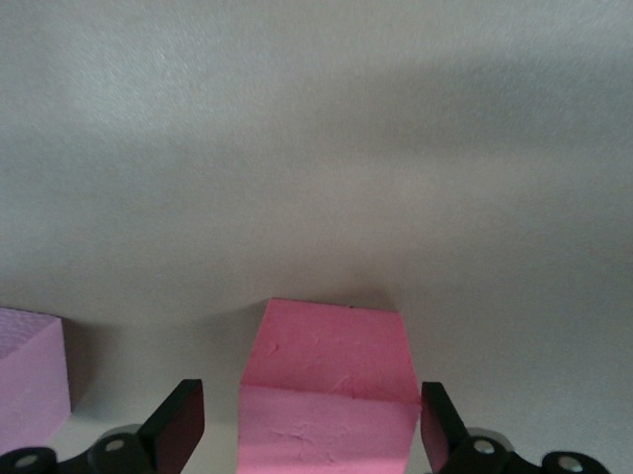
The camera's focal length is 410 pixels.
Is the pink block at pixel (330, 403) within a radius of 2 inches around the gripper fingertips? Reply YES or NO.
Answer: YES.
